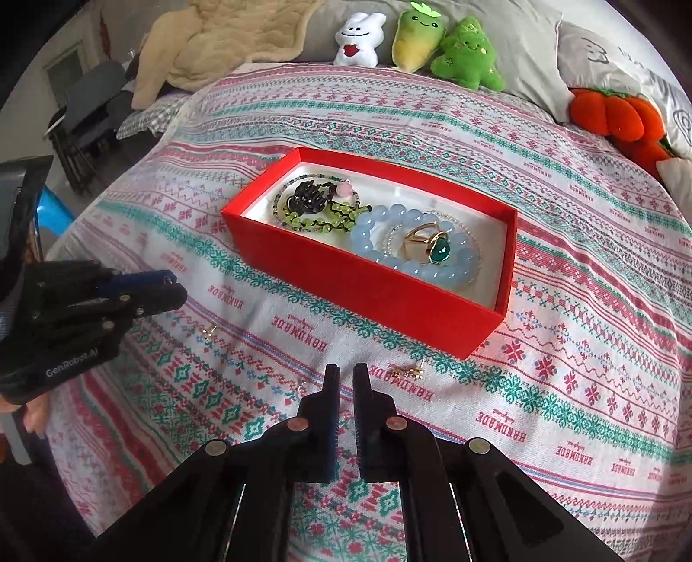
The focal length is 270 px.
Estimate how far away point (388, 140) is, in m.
0.26
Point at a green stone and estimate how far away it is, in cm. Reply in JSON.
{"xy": [440, 248], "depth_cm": 14.9}
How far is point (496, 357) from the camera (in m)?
0.15
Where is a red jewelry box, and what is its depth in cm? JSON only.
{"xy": [426, 313], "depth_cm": 14.0}
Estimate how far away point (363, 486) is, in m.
0.12
